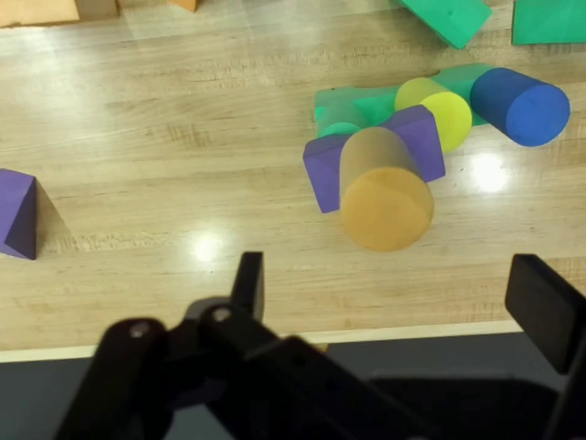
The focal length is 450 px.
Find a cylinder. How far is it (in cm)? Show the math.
Location: (387, 203)
Edge pixels: (340, 190), (429, 188)
Size in pixels = sqrt((429 - 340)^2 + (190 - 188)^2) = 89 px
Real size ≈ 3.5 cm
Distance from the camera = focal length * real size / size in pixels = 450 * 3.5 / 89 = 17.7 cm
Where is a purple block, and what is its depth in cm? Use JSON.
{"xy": [2, 230], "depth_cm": 44.0}
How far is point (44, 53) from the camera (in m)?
0.412
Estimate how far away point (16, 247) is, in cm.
45.9
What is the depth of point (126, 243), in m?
0.492
